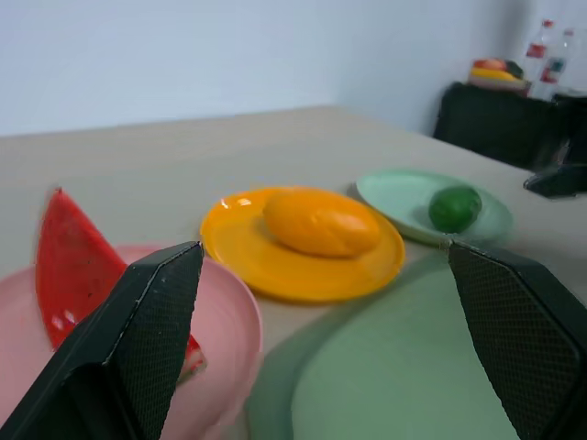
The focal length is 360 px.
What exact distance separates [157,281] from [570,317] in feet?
0.251

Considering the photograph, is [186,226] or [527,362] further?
[186,226]

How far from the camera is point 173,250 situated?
8.8 cm

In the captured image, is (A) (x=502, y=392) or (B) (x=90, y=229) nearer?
(A) (x=502, y=392)

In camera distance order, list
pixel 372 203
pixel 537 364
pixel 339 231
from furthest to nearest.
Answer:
1. pixel 372 203
2. pixel 339 231
3. pixel 537 364

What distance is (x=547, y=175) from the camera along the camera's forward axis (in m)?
0.273

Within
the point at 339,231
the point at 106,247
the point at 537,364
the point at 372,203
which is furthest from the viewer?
the point at 372,203

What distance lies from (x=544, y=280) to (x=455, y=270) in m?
0.028

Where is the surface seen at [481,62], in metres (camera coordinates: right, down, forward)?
(0.628, -0.535, 1.203)

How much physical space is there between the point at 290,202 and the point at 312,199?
0.066 feet

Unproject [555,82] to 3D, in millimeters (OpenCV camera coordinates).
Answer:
(826, -443, 1131)

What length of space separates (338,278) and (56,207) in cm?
20.9

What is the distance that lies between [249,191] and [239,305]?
0.209 meters

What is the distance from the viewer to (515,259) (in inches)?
3.08

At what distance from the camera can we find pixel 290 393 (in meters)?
0.205

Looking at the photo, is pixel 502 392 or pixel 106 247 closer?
pixel 502 392

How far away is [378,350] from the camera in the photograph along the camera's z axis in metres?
0.239

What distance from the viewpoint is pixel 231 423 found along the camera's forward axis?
0.187 meters

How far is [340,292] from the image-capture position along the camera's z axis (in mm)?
282

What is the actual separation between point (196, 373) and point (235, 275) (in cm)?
7.5

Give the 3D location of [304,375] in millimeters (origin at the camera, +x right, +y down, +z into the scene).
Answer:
(6, 92, 216)

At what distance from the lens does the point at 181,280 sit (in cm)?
8.5

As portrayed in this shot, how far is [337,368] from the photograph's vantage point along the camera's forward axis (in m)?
0.223
